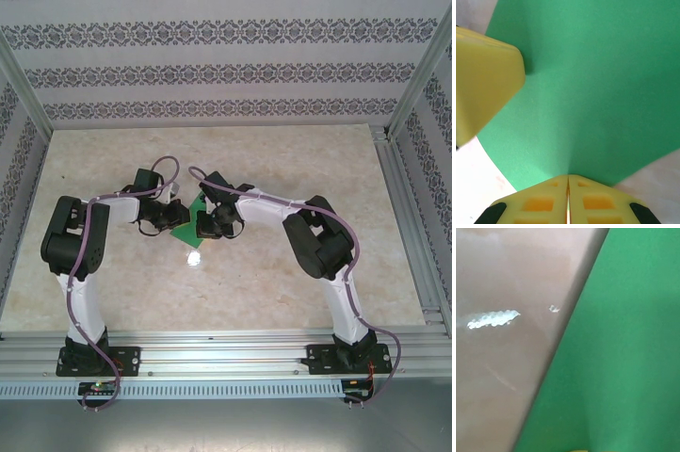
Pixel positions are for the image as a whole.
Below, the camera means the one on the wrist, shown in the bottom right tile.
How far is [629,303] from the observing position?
0.09 meters

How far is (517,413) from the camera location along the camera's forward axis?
78 mm

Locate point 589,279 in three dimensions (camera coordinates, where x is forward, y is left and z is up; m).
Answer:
(0.085, -0.006, 0.017)

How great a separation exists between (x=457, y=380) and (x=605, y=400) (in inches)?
1.74

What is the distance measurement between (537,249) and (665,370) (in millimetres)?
62

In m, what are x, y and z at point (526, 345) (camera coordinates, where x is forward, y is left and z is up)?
(0.077, 0.010, -0.001)

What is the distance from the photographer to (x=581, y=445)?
9.0 centimetres

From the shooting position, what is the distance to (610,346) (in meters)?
0.09

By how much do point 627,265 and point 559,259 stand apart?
21 mm

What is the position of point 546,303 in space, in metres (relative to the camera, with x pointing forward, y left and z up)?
(0.079, 0.005, 0.009)

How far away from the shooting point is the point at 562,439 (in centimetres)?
8.5

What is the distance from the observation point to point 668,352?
0.346 ft

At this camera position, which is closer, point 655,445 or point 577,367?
point 577,367

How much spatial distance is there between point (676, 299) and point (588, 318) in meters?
0.04

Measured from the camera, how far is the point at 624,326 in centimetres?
9.2

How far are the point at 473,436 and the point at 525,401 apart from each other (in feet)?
0.05

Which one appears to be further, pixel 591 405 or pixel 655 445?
pixel 655 445

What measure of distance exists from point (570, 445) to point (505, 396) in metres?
0.03

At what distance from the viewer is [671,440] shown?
4.63 inches

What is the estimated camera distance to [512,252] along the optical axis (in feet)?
0.24

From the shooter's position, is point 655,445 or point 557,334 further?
point 655,445
